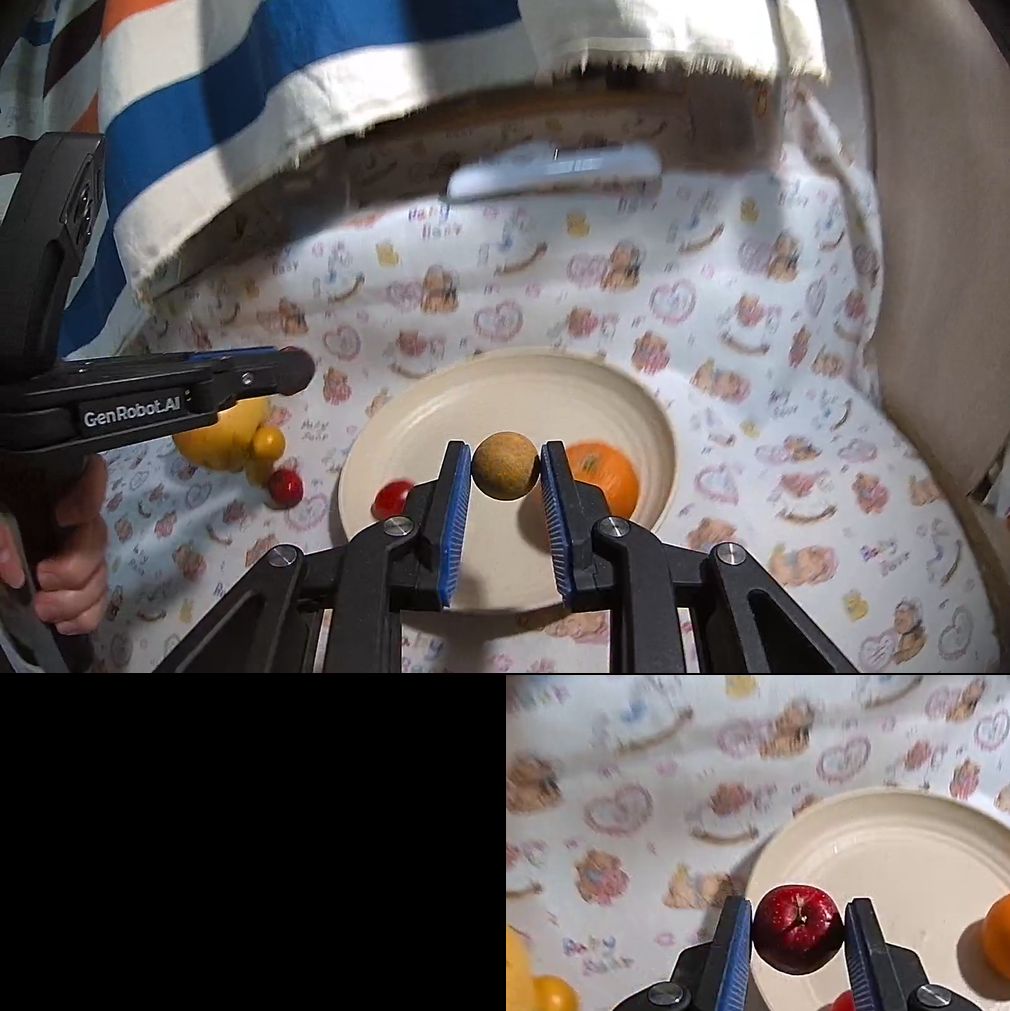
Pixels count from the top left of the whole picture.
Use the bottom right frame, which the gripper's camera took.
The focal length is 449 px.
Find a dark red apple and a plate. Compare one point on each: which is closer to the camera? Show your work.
Dark red apple: pixel (796, 938), depth ≈ 12.0 cm
Plate: pixel (941, 833), depth ≈ 28.5 cm
Comparison: 12.0 < 28.5
Closer: dark red apple
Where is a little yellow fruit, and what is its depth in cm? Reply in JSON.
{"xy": [557, 999], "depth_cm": 17.2}
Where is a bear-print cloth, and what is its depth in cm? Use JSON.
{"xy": [664, 760], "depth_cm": 21.2}
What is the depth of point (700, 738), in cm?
21.2
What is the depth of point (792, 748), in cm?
24.4
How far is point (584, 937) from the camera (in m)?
0.221
